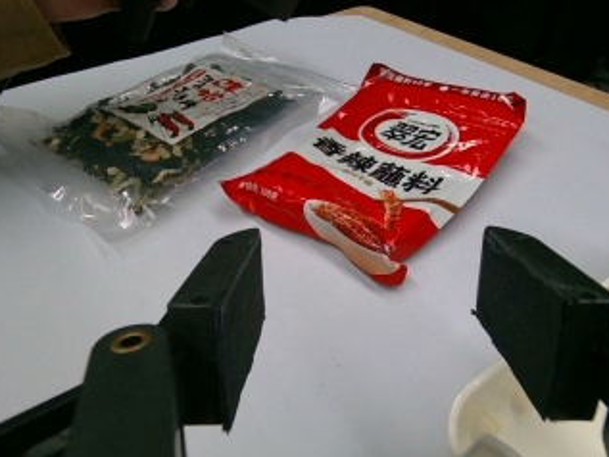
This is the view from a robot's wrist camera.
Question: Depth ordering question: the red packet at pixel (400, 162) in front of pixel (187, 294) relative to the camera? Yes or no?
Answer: No

